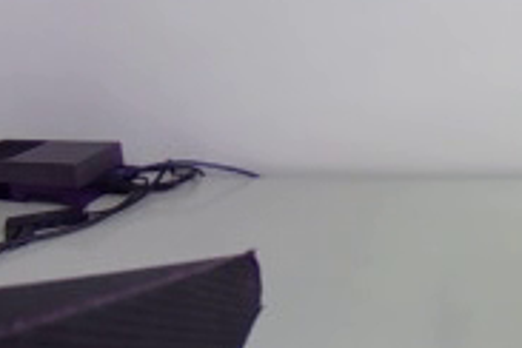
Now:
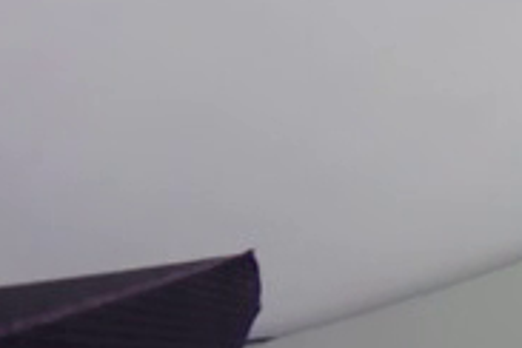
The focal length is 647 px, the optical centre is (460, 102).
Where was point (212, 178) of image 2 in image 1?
[278, 11]
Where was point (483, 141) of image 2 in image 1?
[513, 59]
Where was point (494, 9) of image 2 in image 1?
out of view
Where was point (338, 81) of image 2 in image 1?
out of view
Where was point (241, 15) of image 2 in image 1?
out of view
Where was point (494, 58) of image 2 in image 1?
out of view
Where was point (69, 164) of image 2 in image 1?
out of view
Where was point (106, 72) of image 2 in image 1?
out of view
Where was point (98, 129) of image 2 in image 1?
out of view
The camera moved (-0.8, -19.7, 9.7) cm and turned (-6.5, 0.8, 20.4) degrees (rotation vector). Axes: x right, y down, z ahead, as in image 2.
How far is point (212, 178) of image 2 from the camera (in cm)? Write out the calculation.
Same point in image 1: (278, 11)
Lens distortion: too large to triangulate
Depth ≈ 67.7 cm
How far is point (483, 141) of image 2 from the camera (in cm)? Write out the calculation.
Same point in image 1: (513, 59)
Lens distortion: small
Corrected for the turn = (513, 59) rotated by (6.5, -0.8, -20.4) degrees = (473, -29)
Disparity in y = -29 − 141 = -170 px
Pixels from centre = -29 − 102 = -131 px
Depth = (focal length × move down − pixels from centre × move ahead) / disparity = (647 × (-19.7) − (-131) × 9.7) / (-170) = (-12745.9 − (-1270.7)) / (-170) = -11475.2 / (-170) = 67.5 cm
